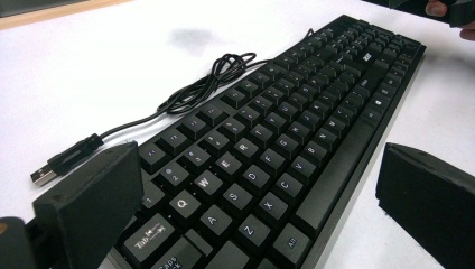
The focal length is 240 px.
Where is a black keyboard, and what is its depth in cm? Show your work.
Location: (254, 165)
Edges: (188, 113), (350, 196)
Size in pixels = √((350 - 188)² + (196 - 113)²) = 182 px
Real size ≈ 12.8 cm
Distance = focal length × real size / size in pixels = 240 × 12.8 / 182 = 16.9 cm
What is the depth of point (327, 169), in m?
0.167
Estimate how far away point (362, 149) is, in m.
0.185
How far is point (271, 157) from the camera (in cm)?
16.7
